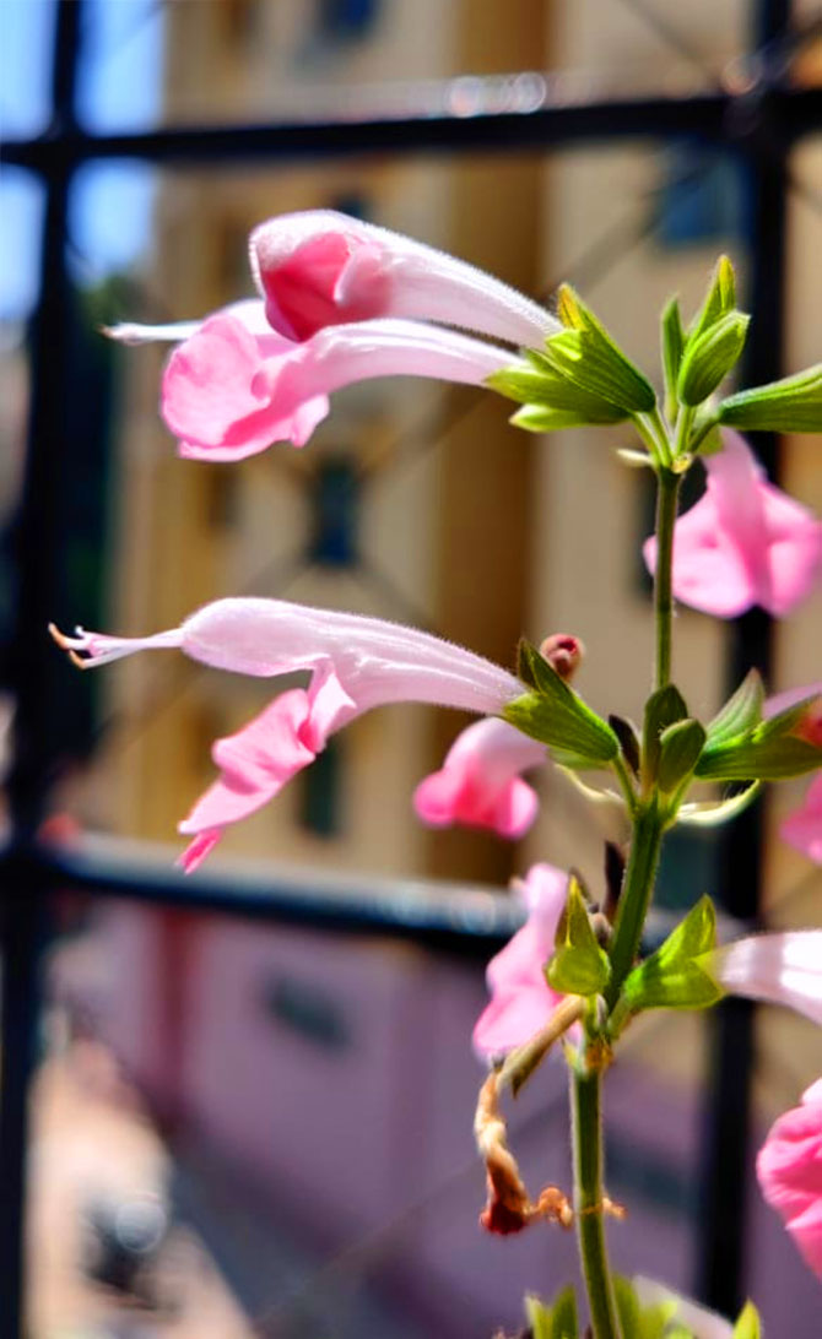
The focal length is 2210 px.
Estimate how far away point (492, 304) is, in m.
0.16
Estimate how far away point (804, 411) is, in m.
0.14
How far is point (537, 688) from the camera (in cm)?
14.7
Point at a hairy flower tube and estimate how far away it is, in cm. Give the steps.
Pixel: (309, 711)
Edges: (85, 667), (507, 671)
Size in the image = √((507 - 85)² + (671 - 667)²) = 422 px
Real size ≈ 2.9 cm
Distance = focal length × real size / size in the image = 2210 × 2.9 / 422 = 15.2 cm
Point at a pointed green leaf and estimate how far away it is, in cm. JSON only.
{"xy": [577, 950], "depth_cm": 13.8}
